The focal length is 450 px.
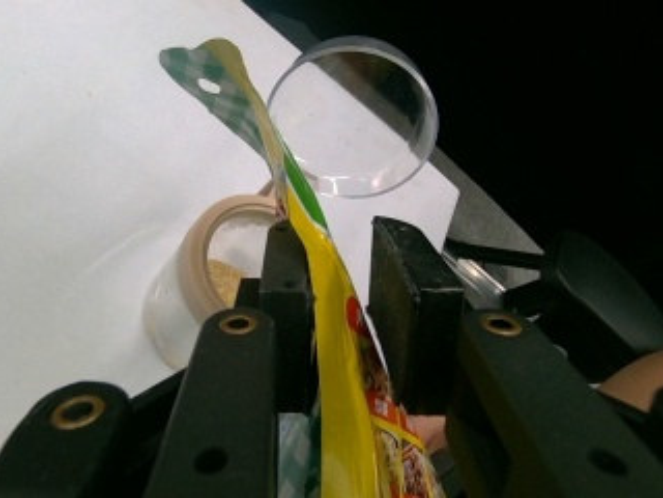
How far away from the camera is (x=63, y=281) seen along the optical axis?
0.814ft

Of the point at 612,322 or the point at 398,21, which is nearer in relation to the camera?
the point at 612,322

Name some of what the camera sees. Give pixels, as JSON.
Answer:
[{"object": "clear jar", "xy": [204, 285]}]

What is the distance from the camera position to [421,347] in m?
0.081

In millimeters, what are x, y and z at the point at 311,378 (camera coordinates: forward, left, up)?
(87, 4, -25)

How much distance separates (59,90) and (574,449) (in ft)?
1.130

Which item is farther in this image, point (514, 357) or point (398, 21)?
point (398, 21)

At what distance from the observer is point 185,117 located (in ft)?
1.111

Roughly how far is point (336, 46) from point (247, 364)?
0.156m

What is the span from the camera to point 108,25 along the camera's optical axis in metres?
0.331

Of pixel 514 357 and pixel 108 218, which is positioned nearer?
pixel 514 357

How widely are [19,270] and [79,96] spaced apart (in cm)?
13.2

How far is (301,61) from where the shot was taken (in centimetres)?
19.0

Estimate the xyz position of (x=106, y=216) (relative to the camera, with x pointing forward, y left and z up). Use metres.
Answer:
(0.276, 0.144, 0.021)

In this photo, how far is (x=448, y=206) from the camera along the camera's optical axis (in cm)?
47.5

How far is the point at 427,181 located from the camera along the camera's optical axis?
1.548 feet

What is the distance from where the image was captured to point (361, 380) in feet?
0.285

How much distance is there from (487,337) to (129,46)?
36.1 centimetres
